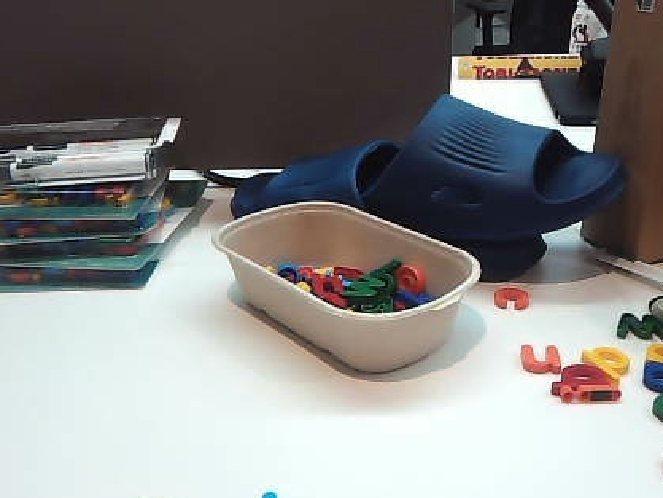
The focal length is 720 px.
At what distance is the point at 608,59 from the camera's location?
54.0cm

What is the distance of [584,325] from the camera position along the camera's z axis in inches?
18.49

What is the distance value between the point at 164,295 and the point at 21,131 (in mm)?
228

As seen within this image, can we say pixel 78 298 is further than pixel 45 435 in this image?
Yes

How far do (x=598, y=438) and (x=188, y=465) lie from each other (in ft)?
0.685

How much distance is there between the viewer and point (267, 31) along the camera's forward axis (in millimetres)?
670

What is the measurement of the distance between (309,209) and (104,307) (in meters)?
0.164

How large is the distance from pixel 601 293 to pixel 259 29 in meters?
0.381

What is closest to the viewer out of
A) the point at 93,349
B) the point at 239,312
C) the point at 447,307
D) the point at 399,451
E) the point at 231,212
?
the point at 399,451

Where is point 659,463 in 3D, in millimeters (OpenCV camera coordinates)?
(160, 105, 345)

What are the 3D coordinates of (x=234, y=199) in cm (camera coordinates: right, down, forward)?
(-8.6, -4.4, 65.2)

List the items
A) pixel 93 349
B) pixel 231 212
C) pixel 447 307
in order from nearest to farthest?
pixel 447 307 → pixel 93 349 → pixel 231 212

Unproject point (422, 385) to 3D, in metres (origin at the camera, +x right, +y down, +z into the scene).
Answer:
(0.052, 0.079, 0.414)

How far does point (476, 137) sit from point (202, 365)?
25.0 cm

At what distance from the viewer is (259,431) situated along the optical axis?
381 millimetres

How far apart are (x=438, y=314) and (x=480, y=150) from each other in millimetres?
158

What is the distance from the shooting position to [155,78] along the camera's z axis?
0.691 meters

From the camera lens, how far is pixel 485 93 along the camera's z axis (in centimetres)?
110.3

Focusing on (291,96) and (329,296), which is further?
(291,96)

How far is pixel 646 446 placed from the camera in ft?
1.169

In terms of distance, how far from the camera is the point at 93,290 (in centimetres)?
54.5

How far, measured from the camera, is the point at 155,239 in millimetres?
588

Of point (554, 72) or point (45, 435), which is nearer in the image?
point (45, 435)
